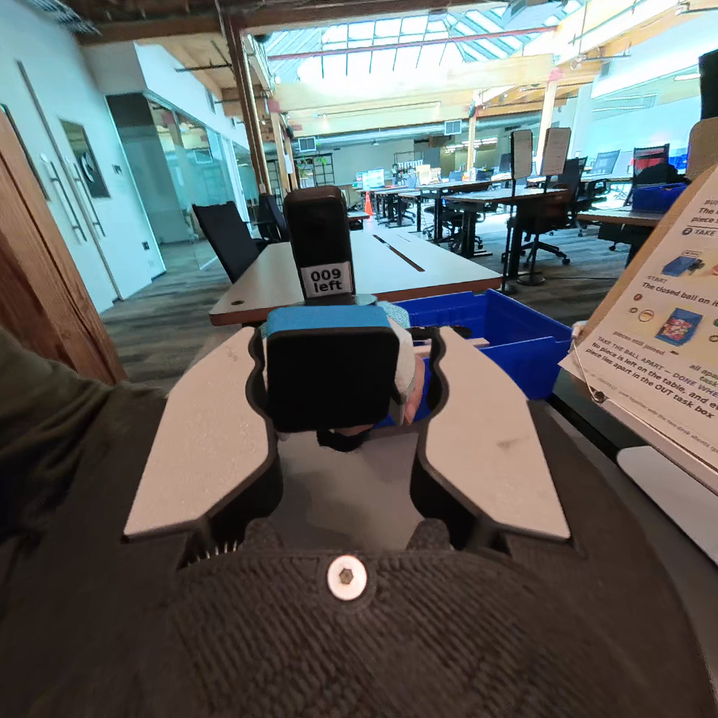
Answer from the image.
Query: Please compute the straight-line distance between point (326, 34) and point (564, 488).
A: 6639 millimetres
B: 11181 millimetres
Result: A
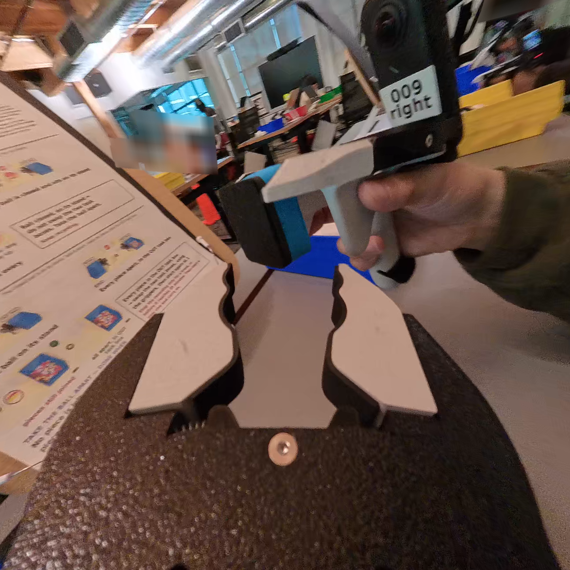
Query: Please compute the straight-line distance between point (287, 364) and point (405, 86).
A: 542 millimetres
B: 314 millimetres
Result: B
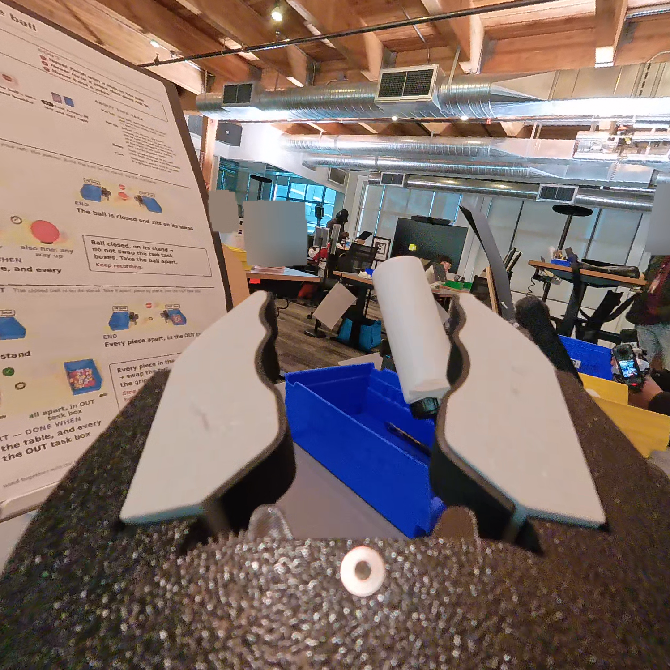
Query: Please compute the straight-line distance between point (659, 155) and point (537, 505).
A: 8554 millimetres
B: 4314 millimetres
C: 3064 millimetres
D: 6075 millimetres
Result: D
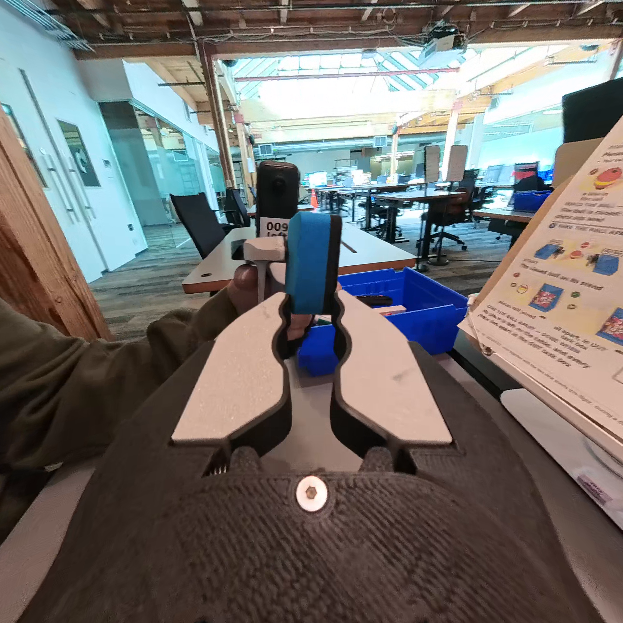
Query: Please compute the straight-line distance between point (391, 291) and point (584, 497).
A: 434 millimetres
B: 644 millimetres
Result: A
